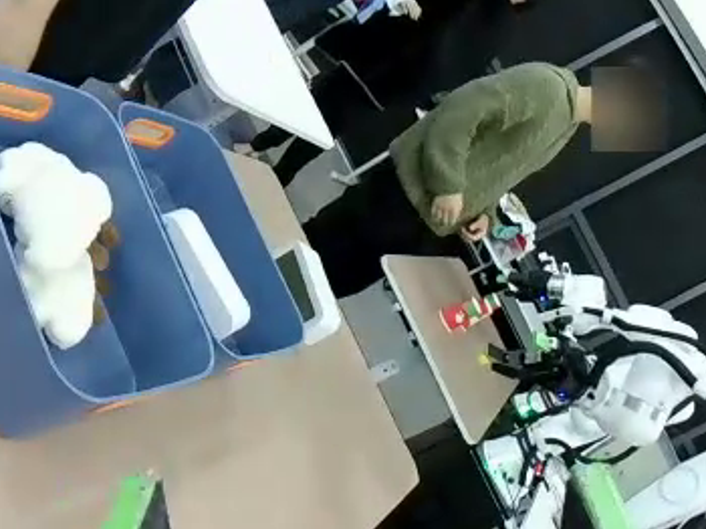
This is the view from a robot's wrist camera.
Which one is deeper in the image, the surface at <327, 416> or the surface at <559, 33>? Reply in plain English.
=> The surface at <559, 33> sits farther back.
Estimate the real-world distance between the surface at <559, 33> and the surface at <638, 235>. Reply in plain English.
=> 1.31 metres
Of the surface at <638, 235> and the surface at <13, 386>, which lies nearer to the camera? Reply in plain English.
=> The closer one is the surface at <13, 386>.
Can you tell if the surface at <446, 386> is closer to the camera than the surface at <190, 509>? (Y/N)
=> N
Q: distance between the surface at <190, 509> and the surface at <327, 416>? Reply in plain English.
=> I'd say 0.36 metres.
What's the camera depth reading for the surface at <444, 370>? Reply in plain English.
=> Somewhere near 2.07 metres.
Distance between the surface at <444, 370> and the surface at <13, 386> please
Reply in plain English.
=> Approximately 1.71 metres.
